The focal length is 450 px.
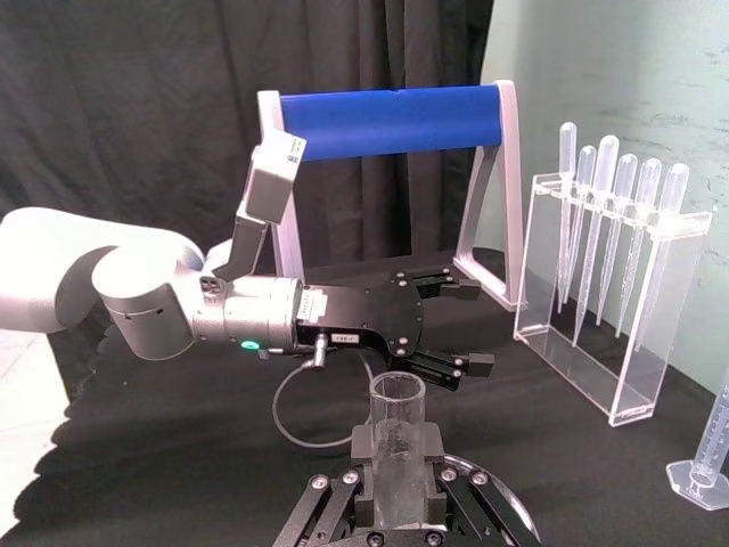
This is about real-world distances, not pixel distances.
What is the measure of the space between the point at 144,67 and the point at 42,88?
25.7cm

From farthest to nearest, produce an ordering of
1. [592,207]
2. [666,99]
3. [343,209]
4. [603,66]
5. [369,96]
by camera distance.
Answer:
[343,209] → [603,66] → [666,99] → [369,96] → [592,207]

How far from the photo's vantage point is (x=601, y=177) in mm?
384

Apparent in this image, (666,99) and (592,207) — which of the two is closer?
(592,207)

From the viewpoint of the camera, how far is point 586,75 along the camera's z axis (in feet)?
2.904

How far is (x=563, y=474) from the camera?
345mm

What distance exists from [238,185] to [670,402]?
1.028 m

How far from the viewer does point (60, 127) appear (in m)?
1.098

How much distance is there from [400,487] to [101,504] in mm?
307

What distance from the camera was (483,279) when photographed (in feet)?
2.093

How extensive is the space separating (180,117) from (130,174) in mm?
205

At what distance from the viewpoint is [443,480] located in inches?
5.75

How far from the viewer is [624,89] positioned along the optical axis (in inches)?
31.31

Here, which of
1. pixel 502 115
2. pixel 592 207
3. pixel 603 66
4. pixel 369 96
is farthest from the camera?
pixel 603 66

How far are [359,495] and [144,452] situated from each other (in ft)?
1.036

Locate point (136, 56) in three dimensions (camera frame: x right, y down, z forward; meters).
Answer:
(-0.539, -0.520, 1.029)

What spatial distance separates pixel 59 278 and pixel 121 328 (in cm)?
6.0

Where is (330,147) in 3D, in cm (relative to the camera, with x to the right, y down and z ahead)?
(-4.1, -14.2, 47.7)

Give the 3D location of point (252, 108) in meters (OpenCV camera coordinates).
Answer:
(-0.283, -0.416, 1.082)

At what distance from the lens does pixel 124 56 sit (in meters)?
1.029

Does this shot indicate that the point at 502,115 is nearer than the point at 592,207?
No

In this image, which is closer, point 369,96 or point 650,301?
point 650,301

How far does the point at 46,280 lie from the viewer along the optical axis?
327mm
